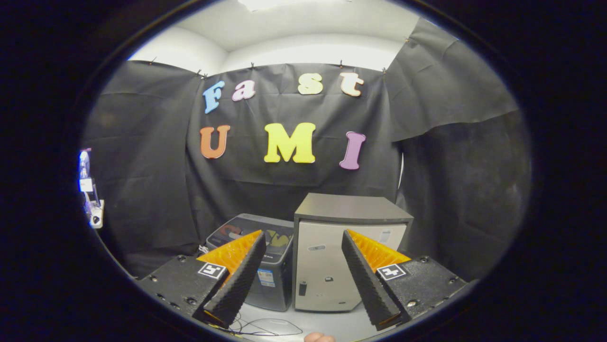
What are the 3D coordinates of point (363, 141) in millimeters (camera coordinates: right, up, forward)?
(377, 241, 981)

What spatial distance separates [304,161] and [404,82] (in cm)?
92.2

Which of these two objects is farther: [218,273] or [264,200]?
[264,200]

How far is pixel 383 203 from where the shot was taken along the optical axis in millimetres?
566

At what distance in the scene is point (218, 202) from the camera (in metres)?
1.108

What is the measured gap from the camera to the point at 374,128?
3.158 feet

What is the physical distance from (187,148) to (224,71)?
0.945 m

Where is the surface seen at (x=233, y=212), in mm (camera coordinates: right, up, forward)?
(-621, -375, 1121)

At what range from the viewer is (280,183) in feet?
3.469

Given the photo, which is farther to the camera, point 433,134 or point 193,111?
point 193,111

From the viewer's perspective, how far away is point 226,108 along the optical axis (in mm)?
1042

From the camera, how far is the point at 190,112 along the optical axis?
3.374 ft

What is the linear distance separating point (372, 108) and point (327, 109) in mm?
334

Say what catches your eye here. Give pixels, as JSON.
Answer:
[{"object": "white floor", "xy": [332, 323]}]

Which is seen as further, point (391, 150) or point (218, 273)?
point (391, 150)

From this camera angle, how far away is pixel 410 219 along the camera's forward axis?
14.86 inches

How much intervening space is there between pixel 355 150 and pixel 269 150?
23.31 inches

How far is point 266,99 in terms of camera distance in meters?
1.001
